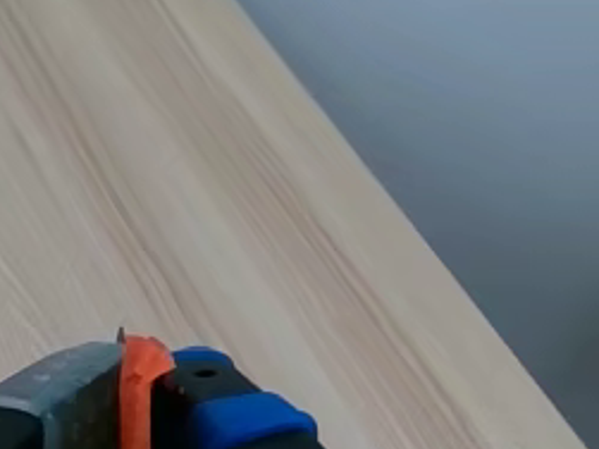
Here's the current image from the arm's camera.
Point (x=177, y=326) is 0 centimetres above the table.
